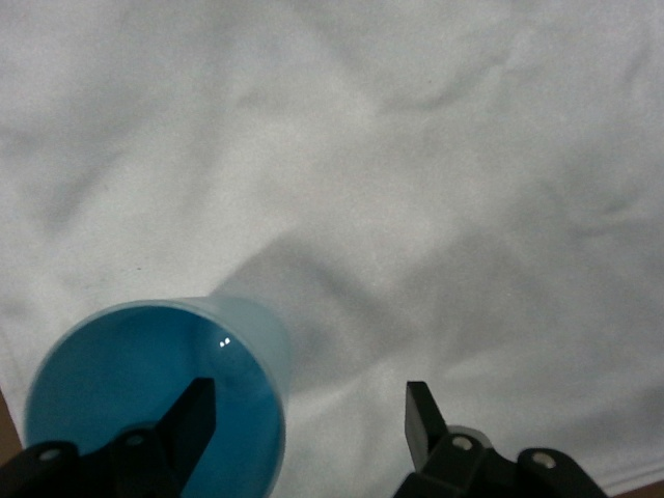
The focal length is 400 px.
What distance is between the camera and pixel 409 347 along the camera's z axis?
193 mm

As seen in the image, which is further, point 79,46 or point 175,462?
point 79,46

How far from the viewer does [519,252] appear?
0.625 feet

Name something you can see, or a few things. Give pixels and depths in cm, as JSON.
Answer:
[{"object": "blue cup", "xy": [157, 399], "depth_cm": 17.1}]

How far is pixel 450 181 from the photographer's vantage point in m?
0.192

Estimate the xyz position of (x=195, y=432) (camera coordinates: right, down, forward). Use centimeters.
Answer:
(-4.8, 6.1, 13.7)

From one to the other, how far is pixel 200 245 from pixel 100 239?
0.167 feet

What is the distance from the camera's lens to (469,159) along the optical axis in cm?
19.1

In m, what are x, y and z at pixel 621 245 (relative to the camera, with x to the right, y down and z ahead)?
(0.136, -0.004, 0.189)

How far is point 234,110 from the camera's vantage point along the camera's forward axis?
0.638ft

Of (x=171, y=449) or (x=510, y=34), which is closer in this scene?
(x=171, y=449)

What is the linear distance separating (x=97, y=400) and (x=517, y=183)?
0.197 meters

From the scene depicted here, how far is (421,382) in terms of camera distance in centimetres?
15.0

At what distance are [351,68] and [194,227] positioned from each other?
10.8 cm

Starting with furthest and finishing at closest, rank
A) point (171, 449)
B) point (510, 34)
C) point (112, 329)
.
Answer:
point (510, 34), point (112, 329), point (171, 449)

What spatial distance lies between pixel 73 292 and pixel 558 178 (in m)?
0.243

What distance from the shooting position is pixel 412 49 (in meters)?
0.191

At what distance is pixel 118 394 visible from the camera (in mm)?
151
